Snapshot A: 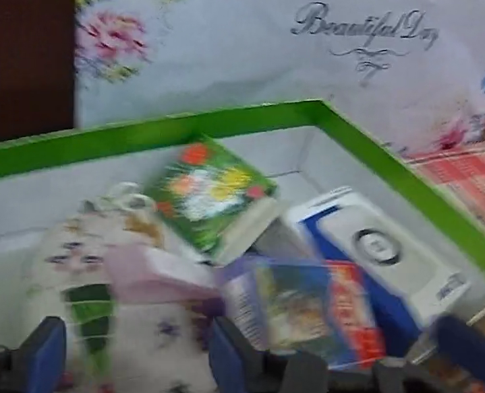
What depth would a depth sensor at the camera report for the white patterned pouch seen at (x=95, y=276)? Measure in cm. 21.1 cm
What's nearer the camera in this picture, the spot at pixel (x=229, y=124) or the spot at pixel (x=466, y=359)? the spot at pixel (x=466, y=359)
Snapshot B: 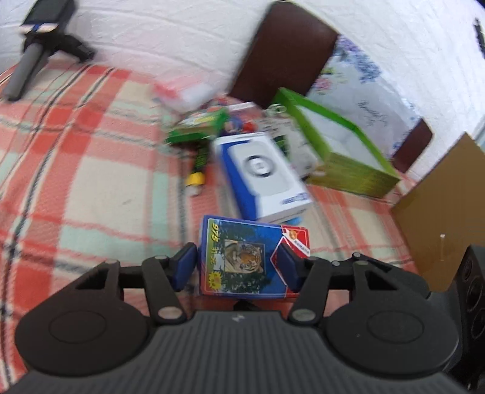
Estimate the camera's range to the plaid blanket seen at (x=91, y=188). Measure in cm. 17.2 cm
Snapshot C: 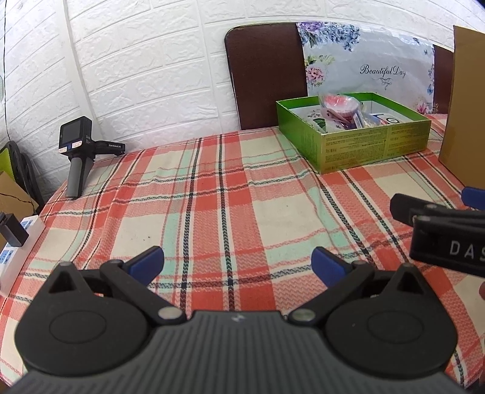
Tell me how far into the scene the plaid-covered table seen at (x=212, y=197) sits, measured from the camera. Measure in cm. 33.0 cm
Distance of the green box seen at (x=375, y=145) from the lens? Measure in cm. 31.4 cm
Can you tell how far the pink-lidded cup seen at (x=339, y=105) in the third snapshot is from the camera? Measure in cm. 37.1 cm
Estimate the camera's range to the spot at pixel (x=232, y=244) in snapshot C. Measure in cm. 25.7 cm
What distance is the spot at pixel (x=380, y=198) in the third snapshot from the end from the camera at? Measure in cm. 34.4 cm
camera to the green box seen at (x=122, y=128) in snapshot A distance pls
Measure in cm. 29.7 cm
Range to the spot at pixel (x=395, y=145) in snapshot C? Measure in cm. 31.9 cm
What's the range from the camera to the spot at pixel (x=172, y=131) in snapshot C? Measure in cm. 53.4 cm
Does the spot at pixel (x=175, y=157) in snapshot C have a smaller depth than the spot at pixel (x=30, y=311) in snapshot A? no
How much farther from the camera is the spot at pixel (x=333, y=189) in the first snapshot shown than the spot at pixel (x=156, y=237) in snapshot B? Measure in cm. 20.6 cm
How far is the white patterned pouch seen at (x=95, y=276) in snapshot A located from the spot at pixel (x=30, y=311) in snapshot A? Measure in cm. 3.3 cm
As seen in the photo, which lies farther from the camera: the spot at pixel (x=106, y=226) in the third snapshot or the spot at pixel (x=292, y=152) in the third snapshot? the spot at pixel (x=292, y=152) in the third snapshot
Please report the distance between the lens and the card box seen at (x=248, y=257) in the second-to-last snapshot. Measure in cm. 14.3 cm
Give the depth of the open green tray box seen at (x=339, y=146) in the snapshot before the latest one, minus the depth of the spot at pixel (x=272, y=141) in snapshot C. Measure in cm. 9.6 cm
